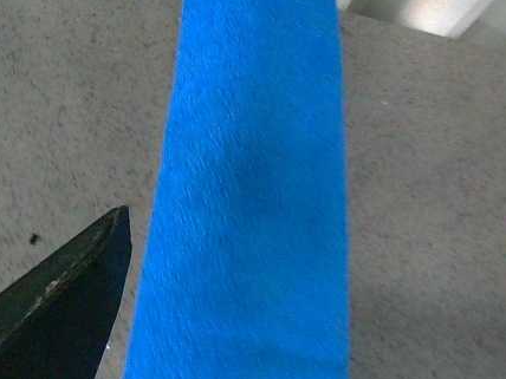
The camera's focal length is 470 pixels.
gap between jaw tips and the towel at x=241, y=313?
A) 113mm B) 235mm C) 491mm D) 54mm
A
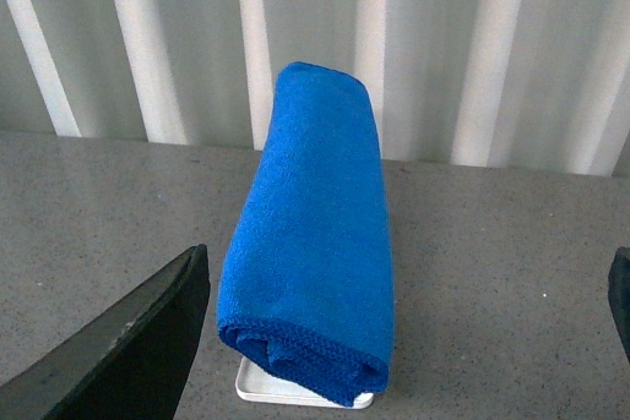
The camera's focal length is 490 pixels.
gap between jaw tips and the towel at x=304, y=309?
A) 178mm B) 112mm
A
